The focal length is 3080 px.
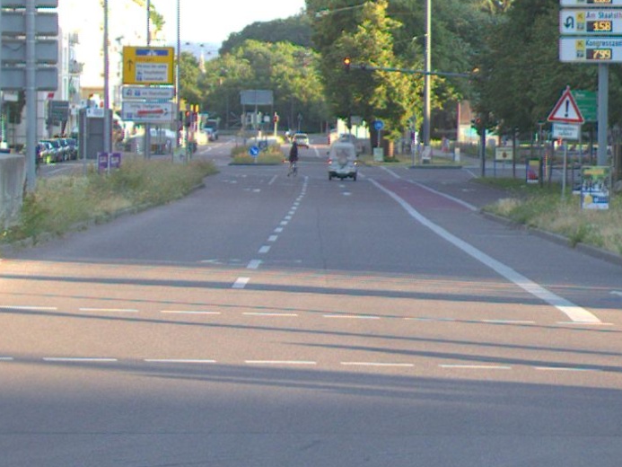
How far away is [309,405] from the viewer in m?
19.4

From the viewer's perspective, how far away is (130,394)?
1972 cm

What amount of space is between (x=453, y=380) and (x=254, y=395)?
6.85 ft

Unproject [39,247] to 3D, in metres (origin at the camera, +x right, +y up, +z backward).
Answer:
(-3.51, -0.17, -39.89)

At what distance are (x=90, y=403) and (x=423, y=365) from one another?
4.29 meters

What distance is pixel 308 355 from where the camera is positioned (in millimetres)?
23387

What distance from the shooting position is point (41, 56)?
64.0 meters

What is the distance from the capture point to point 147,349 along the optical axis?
23277mm

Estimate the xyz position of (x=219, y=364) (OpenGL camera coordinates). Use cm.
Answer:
(-66, -95, -2245)

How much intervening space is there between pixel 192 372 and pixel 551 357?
3.53m

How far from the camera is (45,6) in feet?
210

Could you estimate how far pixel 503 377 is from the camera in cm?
2236

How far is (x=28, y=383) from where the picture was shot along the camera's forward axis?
20480 millimetres

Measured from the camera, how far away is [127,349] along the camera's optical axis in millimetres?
23211

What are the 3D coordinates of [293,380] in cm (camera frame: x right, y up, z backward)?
(-12, -100, -2122)
